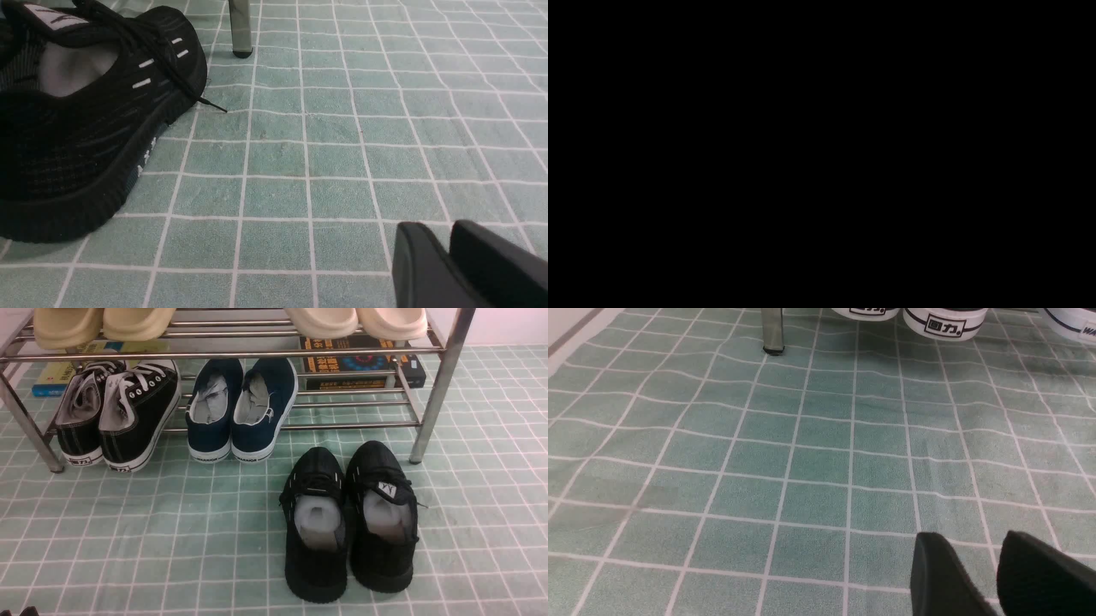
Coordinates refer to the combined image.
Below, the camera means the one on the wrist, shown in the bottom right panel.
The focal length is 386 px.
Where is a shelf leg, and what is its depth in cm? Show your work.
Position in the image: (773, 330)
Edge pixels: (762, 332), (783, 331)
Size in pixels = sqrt((783 - 762)**2 + (332 - 331)**2) = 21 px
Actual size ~ 2.1 cm
Distance from the camera = focal length * actual size / size in pixels = 386 * 2.1 / 21 = 38.6 cm
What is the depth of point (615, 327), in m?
0.433
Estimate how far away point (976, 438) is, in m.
0.338
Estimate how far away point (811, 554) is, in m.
0.246
